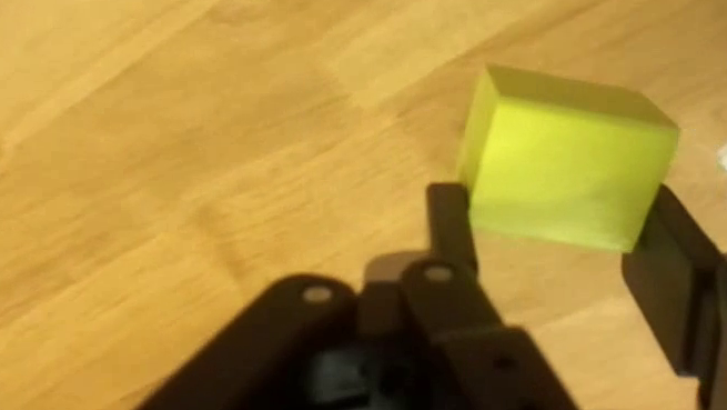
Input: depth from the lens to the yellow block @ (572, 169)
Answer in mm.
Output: 152
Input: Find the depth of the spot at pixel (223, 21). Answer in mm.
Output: 351
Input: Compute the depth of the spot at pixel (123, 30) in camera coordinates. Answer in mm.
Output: 358
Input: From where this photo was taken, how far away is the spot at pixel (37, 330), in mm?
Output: 477
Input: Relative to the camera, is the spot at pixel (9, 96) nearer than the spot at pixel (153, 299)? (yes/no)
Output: Yes.
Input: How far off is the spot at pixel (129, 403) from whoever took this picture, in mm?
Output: 506
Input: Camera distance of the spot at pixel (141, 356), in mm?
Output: 479
